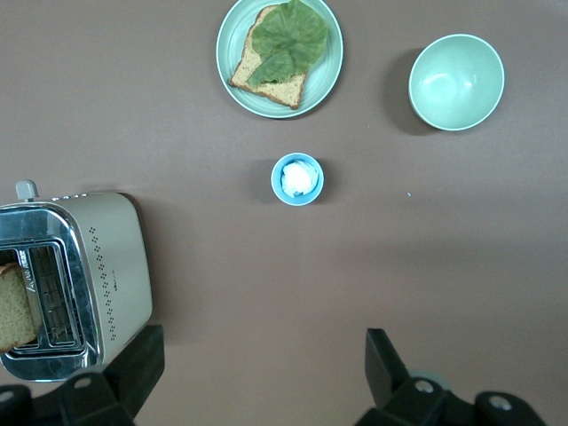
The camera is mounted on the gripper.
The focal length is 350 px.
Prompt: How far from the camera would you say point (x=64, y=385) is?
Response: The range from the camera to point (x=64, y=385) is 10.5 cm.

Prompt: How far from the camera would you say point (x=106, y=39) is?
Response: The range from the camera to point (x=106, y=39) is 57.1 cm.

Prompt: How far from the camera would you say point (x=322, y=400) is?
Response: The range from the camera to point (x=322, y=400) is 64.4 cm.

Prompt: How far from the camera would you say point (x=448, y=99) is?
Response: The range from the camera to point (x=448, y=99) is 54.0 cm.

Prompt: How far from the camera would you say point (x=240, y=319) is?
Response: The range from the camera to point (x=240, y=319) is 63.1 cm.

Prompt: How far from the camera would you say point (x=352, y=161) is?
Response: The range from the camera to point (x=352, y=161) is 57.6 cm.

